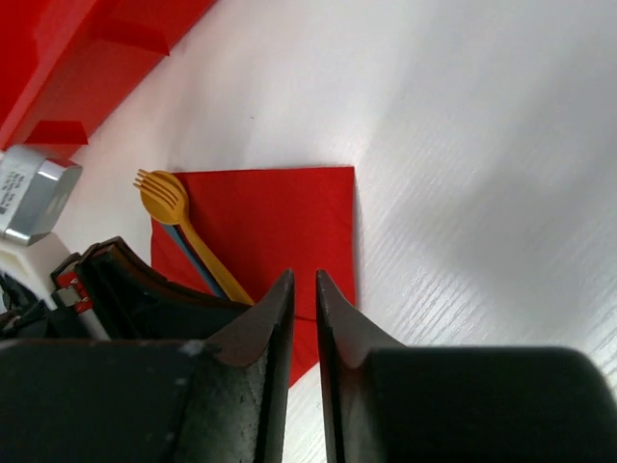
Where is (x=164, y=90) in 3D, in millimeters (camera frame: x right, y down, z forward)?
(-119, -115, 306)

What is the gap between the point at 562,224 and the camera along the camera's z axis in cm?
16.5

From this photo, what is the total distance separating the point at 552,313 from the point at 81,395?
0.637ft

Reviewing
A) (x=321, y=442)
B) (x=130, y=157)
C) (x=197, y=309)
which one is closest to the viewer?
(x=321, y=442)

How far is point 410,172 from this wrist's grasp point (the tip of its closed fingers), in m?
0.091

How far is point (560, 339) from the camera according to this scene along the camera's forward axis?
0.172 metres

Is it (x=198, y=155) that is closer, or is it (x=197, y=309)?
(x=197, y=309)

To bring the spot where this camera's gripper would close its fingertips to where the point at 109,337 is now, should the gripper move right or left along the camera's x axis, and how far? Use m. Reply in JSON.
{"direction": "left", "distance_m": 0.099}

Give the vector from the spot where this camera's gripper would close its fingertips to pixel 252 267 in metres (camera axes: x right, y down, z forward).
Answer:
(-0.039, 0.009, 0.126)

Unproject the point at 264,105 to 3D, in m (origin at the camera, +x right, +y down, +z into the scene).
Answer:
(-0.030, -0.083, 0.250)

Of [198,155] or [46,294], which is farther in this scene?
[198,155]

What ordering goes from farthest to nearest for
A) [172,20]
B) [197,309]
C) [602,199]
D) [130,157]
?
[130,157] → [172,20] → [197,309] → [602,199]

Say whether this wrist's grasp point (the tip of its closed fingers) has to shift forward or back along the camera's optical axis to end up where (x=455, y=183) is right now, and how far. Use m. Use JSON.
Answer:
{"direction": "forward", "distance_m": 0.039}

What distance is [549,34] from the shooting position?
159mm

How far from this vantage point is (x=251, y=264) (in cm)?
27.6

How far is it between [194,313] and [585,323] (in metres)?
0.193

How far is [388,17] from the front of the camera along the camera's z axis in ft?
0.644

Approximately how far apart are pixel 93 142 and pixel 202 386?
41.9 cm

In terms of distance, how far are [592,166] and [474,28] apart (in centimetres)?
8.1

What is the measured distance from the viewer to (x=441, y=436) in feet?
0.093

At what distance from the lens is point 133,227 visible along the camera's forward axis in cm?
35.9

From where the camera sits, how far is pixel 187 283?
32.1cm

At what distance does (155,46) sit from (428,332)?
0.870 feet

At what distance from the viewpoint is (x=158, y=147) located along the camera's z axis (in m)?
0.321

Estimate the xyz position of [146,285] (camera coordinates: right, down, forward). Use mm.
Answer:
(-86, 29, 197)

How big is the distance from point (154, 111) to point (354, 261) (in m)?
0.217

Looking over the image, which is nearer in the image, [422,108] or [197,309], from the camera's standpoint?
[422,108]
